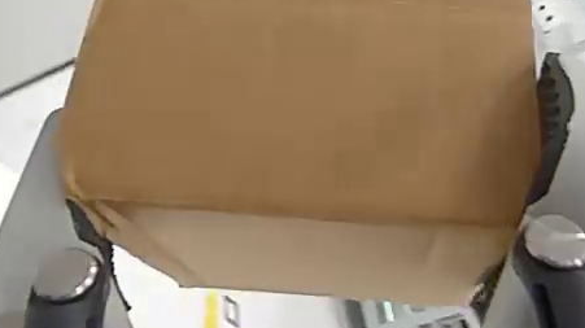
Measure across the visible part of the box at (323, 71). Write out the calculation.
Actual size ≈ 7.8 cm
Edges: (77, 63), (534, 78)
Size in pixels = √((534 − 77)² + (78 − 63)²) = 457 px
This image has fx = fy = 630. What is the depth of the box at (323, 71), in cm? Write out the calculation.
Distance from the camera = focal length × actual size / size in pixels = 630 × 7.8 / 457 = 10.8 cm
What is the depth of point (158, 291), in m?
2.247
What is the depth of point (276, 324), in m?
3.099
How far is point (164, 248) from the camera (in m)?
0.115
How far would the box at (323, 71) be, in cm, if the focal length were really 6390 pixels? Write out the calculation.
Distance from the camera = focal length × actual size / size in pixels = 6390 × 7.8 / 457 = 109.1 cm
